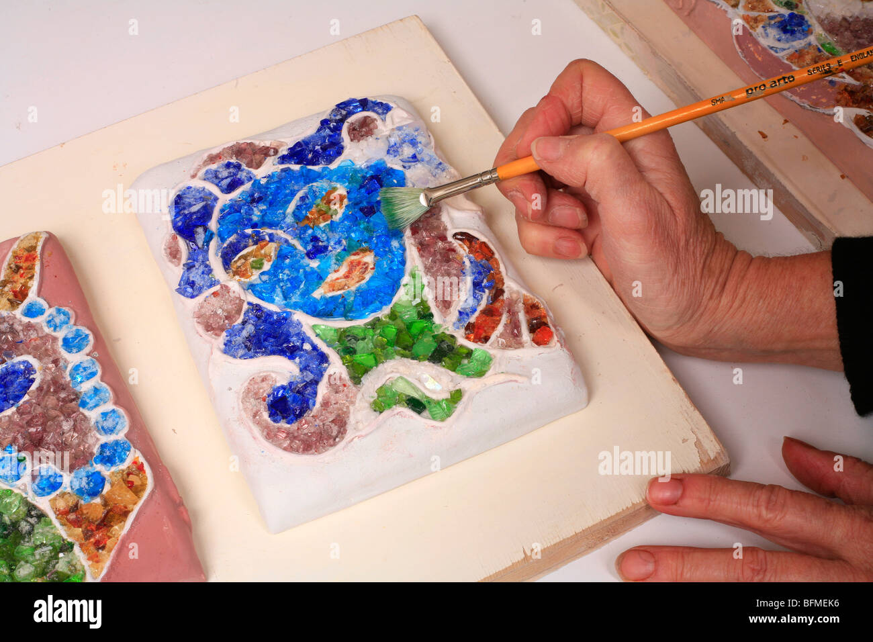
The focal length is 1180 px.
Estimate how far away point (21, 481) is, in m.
0.569
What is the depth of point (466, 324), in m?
0.583
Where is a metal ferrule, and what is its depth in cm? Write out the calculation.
Location: (458, 187)
Edges: (422, 199), (497, 174)
Apparent size = √((497 - 422)² + (199 - 174)²) = 79 px
Actual size ≈ 4.0 cm
Depth = focal length · actual size / apparent size = 1180 · 4.0 / 79 = 59.7 cm
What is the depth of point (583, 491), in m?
0.576
